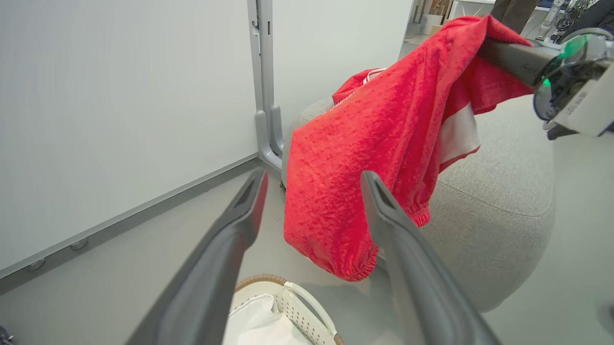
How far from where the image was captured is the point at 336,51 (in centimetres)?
94.5

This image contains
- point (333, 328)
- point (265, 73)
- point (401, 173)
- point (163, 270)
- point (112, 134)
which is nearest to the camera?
point (401, 173)

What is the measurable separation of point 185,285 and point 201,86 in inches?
25.58

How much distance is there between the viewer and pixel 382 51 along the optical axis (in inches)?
46.88

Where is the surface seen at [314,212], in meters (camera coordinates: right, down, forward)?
(0.009, 0.053, 0.260)

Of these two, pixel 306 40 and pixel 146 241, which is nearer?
pixel 146 241

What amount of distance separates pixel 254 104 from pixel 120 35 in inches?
14.97

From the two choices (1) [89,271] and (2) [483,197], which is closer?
(2) [483,197]

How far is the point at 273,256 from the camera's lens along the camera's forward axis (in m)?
0.611

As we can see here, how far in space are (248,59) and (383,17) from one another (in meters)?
0.751

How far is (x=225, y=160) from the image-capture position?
0.771 m

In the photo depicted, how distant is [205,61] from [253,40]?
0.162m

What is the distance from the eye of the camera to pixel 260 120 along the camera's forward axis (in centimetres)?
79.0

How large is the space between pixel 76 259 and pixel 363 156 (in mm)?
761

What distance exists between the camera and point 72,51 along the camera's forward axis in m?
0.401

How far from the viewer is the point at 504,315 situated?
20.42 inches

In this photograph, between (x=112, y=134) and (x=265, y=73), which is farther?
(x=265, y=73)

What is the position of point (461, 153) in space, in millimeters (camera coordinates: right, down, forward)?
(140, -11, 209)

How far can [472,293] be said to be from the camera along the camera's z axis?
39.0 centimetres

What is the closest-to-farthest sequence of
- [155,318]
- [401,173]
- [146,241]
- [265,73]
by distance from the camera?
[155,318] → [401,173] → [146,241] → [265,73]

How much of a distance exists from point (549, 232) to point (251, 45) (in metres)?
0.773

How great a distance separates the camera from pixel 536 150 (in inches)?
17.30

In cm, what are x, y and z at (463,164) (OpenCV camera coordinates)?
(26.8, -0.2, 39.6)
